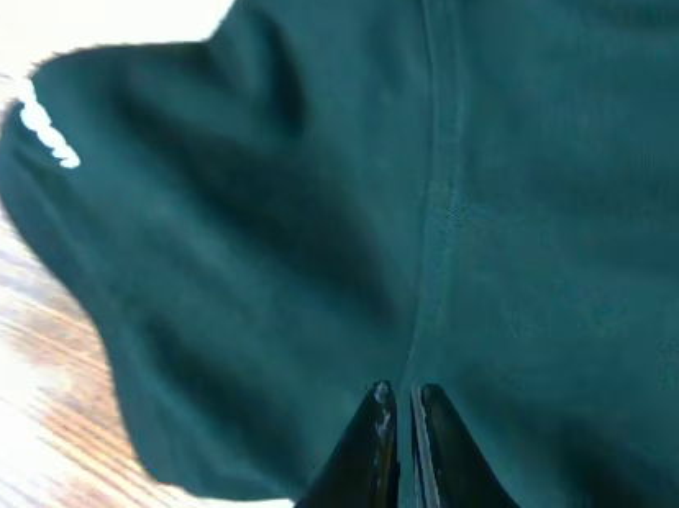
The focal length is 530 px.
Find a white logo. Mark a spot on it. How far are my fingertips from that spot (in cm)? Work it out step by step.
Where the fingertips would meet: at (413, 406), depth: about 9.5 cm
White logo: at (35, 117), depth: about 15.2 cm
Forward = object depth - fingertip depth = 15.2 - 9.5 = 5.7 cm
Right of the fingertips: about -10.9 cm
Down from the fingertips: about -6.2 cm
Distance = sqrt(forward^2 + right^2 + down^2) = sqrt(5.7^2 + (-10.9)^2 + (-6.2)^2) = 13.8 cm
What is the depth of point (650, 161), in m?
0.135
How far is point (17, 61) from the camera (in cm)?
19.0
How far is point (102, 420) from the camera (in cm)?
20.3
